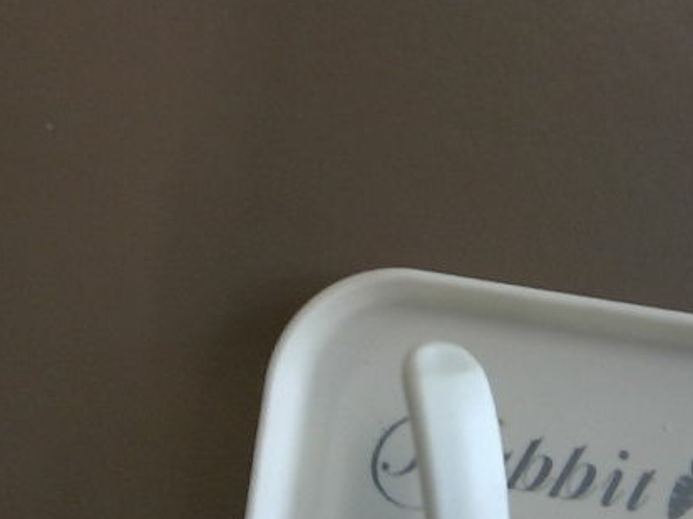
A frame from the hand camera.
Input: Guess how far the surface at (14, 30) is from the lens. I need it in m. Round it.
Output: 0.23 m
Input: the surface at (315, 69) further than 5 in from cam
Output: yes
